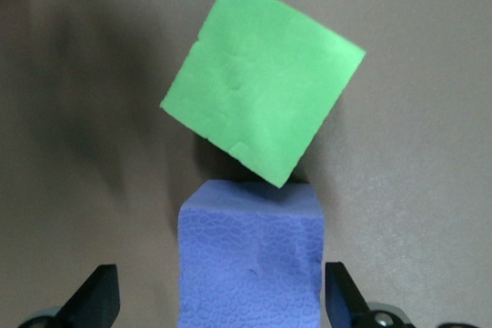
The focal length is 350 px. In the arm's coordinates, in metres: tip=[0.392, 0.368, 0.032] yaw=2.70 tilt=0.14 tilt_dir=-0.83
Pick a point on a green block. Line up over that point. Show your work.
Green block: at (262, 116)
Where the gripper would land: (222, 268)
Offset right in the image ≈ 0.021 m
Offset up in the image ≈ 0.070 m
Image right, in the arm's axes = (cos(yaw), sin(yaw)) = (cos(2.70), sin(2.70)) = (-0.904, 0.427)
Image up, in the arm's axes = (-sin(yaw), cos(yaw)) = (-0.427, -0.904)
Move = offset right × image right + offset up × image up = 0.021 × (-0.904, 0.427) + 0.070 × (-0.427, -0.904) = (-0.049, -0.054) m
Goal = tip + move = (0.392, 0.368) + (-0.049, -0.054) = (0.343, 0.314) m
Distance to move = √((-0.049)² + (-0.054)²) = 0.073 m
Lined up before the move (within 0.02 m)? 0.073 ≥ 0.02, so no
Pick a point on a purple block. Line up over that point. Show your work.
Purple block: at (253, 263)
Where the gripper would land: (222, 268)
Offset right in the image ≈ 0.017 m
Offset up in the image ≈ 0.013 m
Image right, in the arm's axes = (cos(yaw), sin(yaw)) = (cos(2.70), sin(2.70)) = (-0.904, 0.427)
Image up, in the arm's axes = (-sin(yaw), cos(yaw)) = (-0.427, -0.904)
Move = offset right × image right + offset up × image up = 0.017 × (-0.904, 0.427) + 0.013 × (-0.427, -0.904) = (-0.021, -0.004) m
Goal = tip + move = (0.392, 0.368) + (-0.021, -0.004) = (0.371, 0.364) m
Distance to move = √((-0.021)² + (-0.004)²) = 0.021 m
Lined up before the move (within 0.02 m)? 0.021 ≥ 0.02, so no
